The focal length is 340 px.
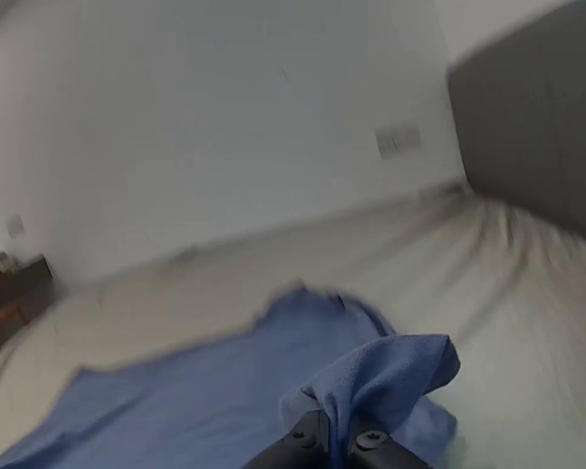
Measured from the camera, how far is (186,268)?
4.220ft

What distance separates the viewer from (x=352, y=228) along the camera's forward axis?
1.146 meters

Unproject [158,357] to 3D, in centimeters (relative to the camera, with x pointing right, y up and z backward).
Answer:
(-27.3, -23.5, -62.5)

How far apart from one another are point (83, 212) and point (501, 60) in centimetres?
189.8

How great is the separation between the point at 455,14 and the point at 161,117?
127.7cm

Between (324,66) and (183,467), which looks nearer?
(183,467)

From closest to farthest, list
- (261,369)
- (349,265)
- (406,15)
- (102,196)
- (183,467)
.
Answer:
1. (183,467)
2. (261,369)
3. (349,265)
4. (406,15)
5. (102,196)

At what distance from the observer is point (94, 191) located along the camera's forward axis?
1.589 m

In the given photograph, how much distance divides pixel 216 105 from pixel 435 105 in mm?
914

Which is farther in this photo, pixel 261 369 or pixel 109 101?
pixel 109 101

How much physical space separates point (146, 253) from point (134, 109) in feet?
2.260

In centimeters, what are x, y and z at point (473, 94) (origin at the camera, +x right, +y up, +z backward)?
(56.3, 46.8, -95.2)

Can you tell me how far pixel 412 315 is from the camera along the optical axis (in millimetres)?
520

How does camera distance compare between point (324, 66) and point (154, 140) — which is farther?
point (154, 140)

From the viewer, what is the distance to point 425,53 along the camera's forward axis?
122.0cm

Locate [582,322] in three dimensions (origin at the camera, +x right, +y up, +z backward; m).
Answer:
(0.388, -0.112, -0.339)

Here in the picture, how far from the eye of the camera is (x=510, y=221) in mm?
774

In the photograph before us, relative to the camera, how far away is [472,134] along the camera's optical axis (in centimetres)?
107.2

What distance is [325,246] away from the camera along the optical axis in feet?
3.366

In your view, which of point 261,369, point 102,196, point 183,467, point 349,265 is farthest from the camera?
point 102,196

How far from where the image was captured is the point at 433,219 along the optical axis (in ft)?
3.188

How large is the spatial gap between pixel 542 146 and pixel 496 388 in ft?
1.953

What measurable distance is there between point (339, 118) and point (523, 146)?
78.3 centimetres
